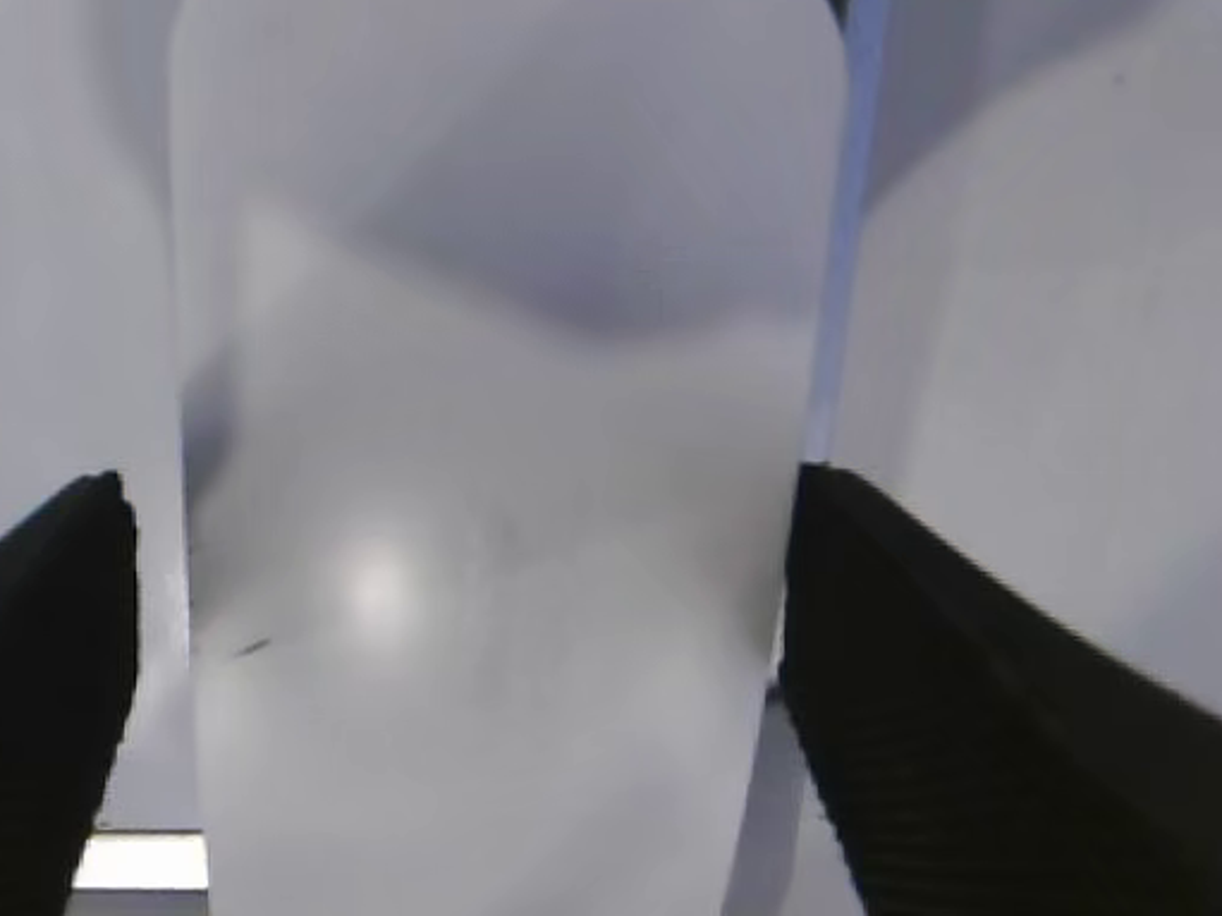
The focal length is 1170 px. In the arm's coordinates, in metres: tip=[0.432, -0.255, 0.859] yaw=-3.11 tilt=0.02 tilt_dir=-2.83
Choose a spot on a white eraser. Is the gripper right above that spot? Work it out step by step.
White eraser: pixel (500, 321)
Where the gripper would land: (456, 544)
Gap right in the picture ≈ 0.004 m
Gap up in the picture ≈ 0.026 m
Picture right, in the arm's axes = (cos(yaw), sin(yaw)) = (cos(-3.11), sin(-3.11)) = (-1.000, -0.032)
Picture up, in the arm's axes = (-sin(yaw), cos(yaw)) = (0.032, -1.000)
Move = gap right * picture right + gap up * picture up = 0.004 * (-1.000, -0.032) + 0.026 * (0.032, -1.000) = (-0.003, -0.026) m
Goal = tip + move = (0.432, -0.255) + (-0.003, -0.026) = (0.429, -0.281) m
Distance to move = sqrt((-0.003)^2 + (-0.026)^2) = 0.026 m
Lined up (within 0.02 m)? 0.026 >= 0.02, so no
